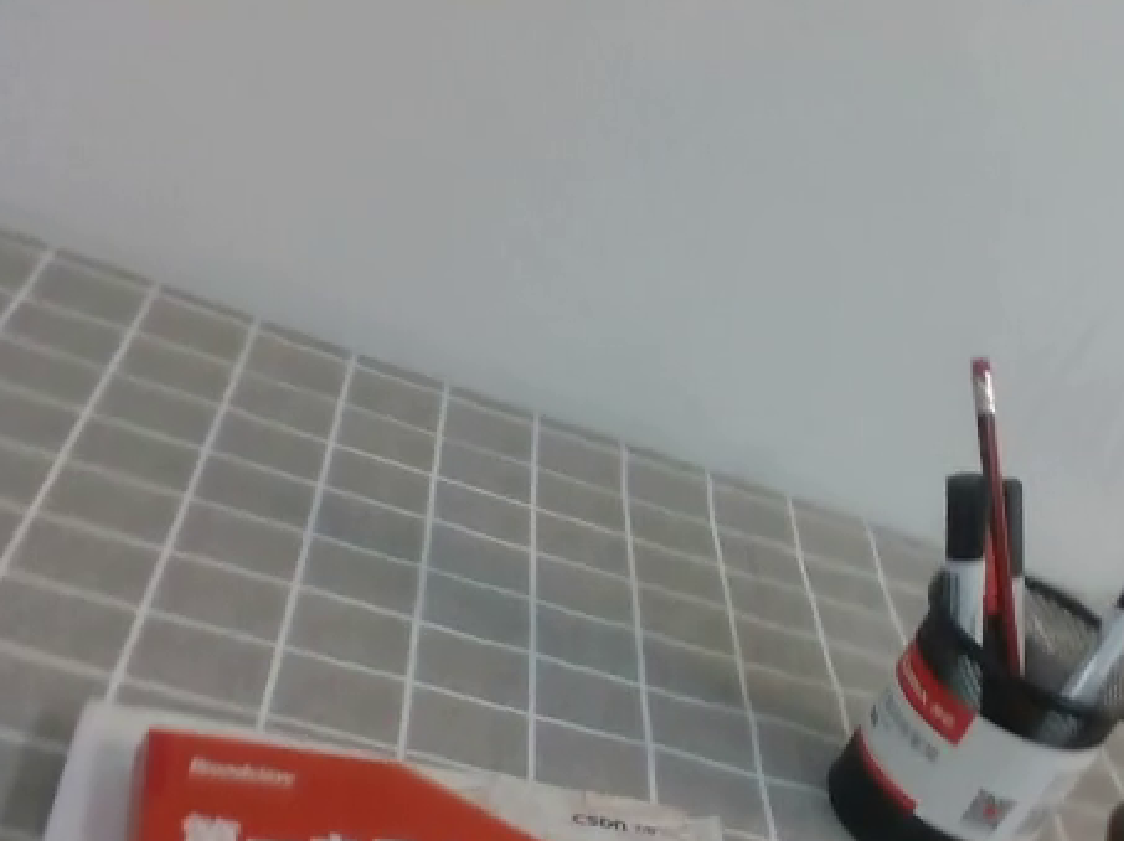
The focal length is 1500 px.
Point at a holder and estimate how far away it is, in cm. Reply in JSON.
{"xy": [981, 752], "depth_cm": 53.6}
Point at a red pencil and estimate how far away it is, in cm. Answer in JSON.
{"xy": [998, 512], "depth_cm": 54.5}
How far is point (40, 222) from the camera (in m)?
0.701
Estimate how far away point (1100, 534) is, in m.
0.835
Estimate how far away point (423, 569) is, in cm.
60.7
